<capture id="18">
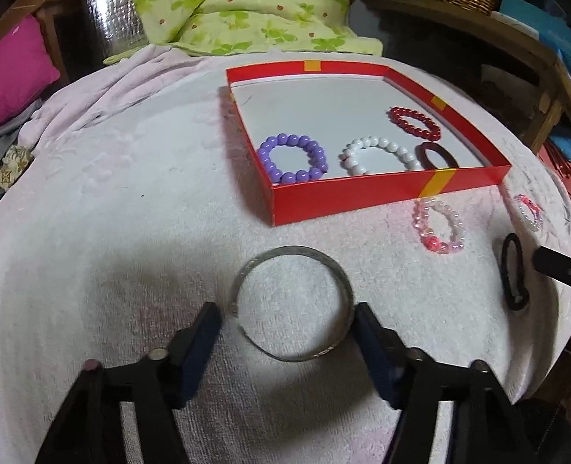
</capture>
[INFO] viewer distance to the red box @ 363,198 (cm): 14.7
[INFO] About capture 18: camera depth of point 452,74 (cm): 60.5
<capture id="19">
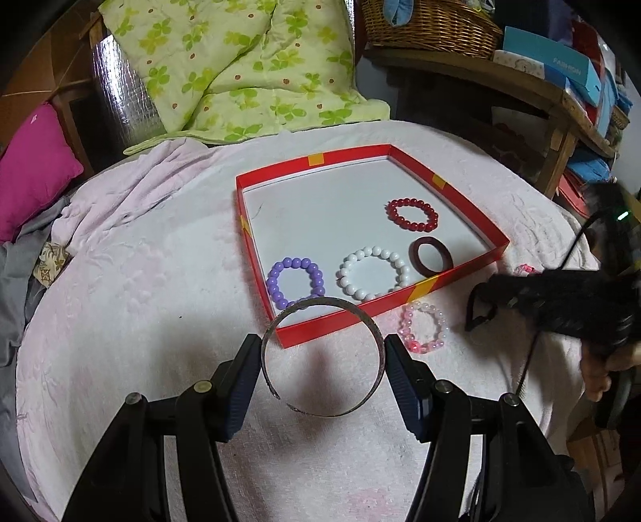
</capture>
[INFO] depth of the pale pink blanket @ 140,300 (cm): 23.2
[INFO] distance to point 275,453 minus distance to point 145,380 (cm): -3.3
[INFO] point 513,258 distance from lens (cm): 23.6
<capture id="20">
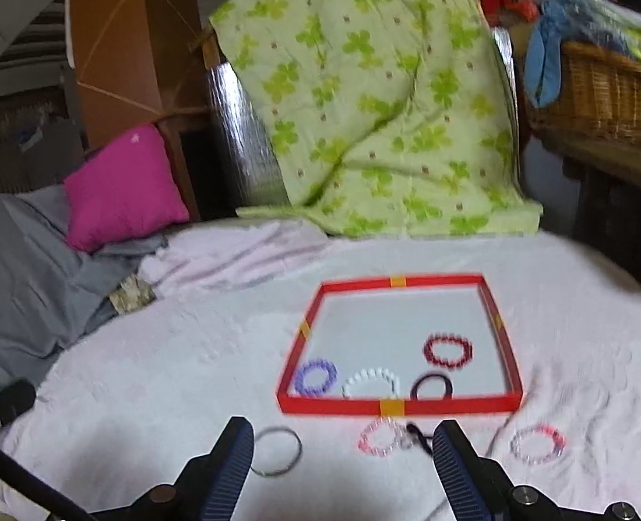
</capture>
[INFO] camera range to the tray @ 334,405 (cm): 35.0
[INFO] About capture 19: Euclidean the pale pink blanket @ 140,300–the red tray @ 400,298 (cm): 28.1
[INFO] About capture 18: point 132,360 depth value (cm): 10.0
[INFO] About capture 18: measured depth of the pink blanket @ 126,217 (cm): 15.8
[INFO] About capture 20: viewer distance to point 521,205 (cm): 83.9
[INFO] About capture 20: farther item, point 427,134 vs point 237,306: point 427,134
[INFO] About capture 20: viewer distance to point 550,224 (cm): 105.5
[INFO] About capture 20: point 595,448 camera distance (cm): 23.7
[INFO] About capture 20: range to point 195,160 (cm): 116.3
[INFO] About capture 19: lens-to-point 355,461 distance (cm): 13.5
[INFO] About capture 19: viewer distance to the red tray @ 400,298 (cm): 19.5
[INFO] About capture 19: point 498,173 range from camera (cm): 39.0
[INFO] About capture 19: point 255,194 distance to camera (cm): 32.8
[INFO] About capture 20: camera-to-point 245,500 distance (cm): 27.9
